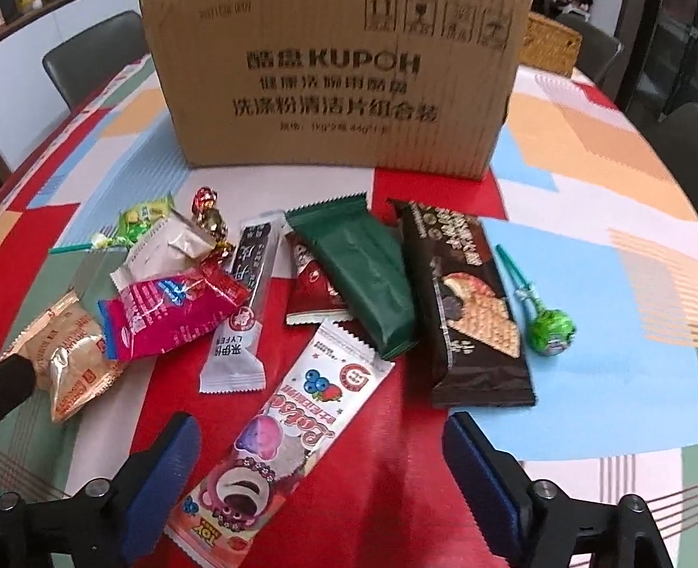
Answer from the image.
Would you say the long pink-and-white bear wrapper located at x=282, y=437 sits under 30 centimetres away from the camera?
Yes.
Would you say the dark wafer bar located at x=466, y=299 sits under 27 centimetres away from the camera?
Yes.
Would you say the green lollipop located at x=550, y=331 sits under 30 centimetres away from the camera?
Yes.
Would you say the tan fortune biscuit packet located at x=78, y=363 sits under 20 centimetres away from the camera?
Yes.
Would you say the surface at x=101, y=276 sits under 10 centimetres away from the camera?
No.
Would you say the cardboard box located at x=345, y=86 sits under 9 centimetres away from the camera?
No.
